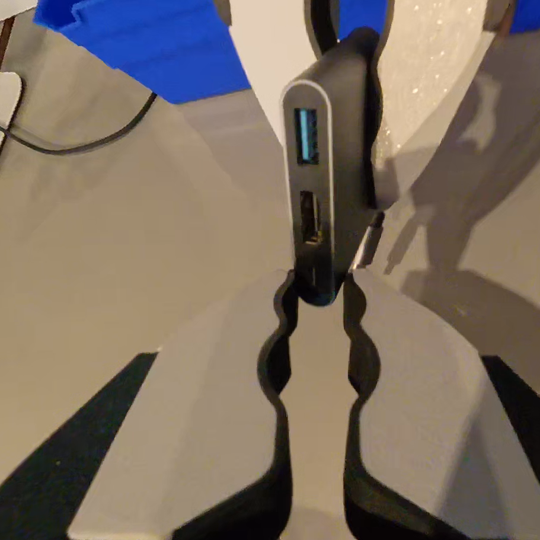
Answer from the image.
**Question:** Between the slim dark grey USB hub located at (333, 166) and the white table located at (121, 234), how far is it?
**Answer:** Somewhere around 11.9 in.

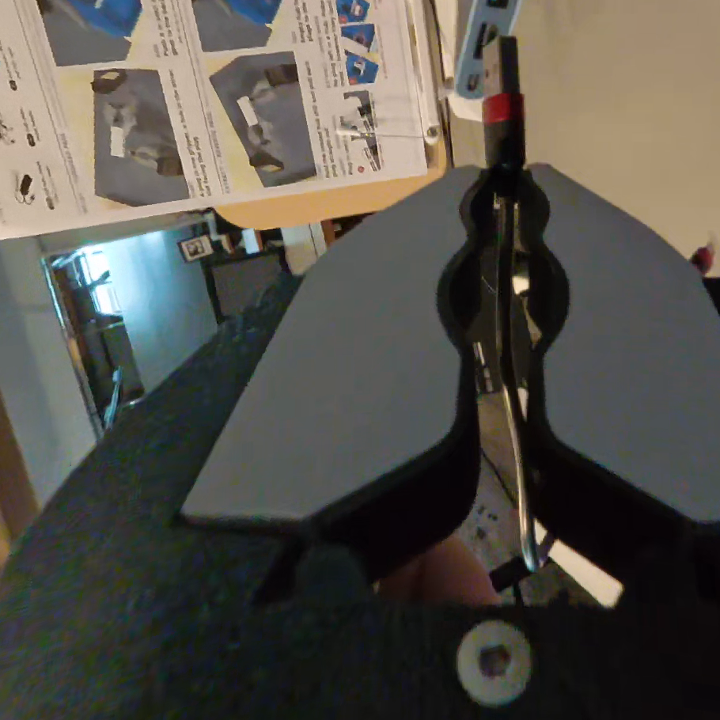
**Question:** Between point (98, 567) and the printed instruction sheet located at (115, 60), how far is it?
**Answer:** Somewhere around 24.3 in.

